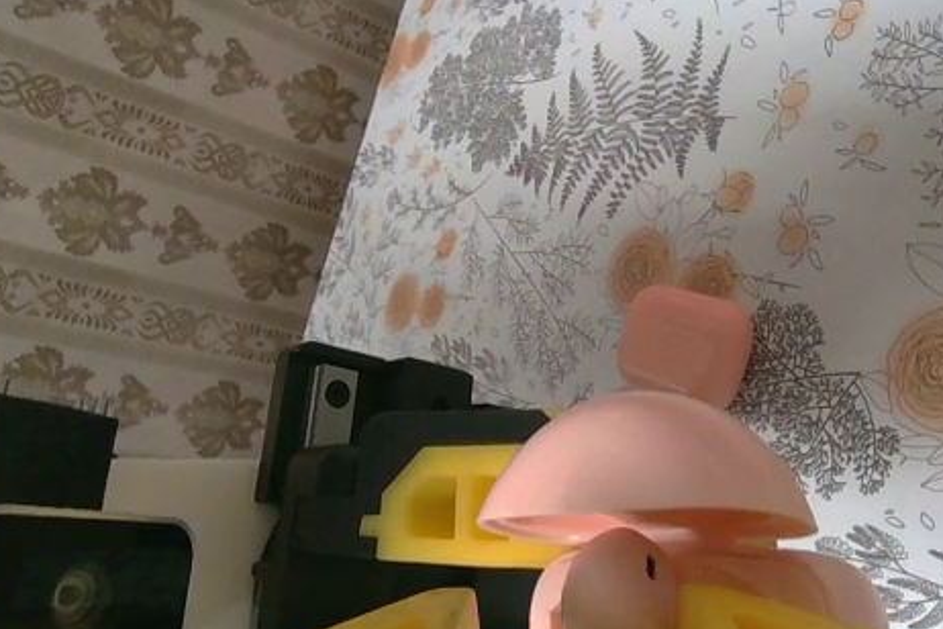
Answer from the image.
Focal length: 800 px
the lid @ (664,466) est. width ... 2 cm
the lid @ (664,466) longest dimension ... 4 cm
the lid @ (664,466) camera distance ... 9 cm
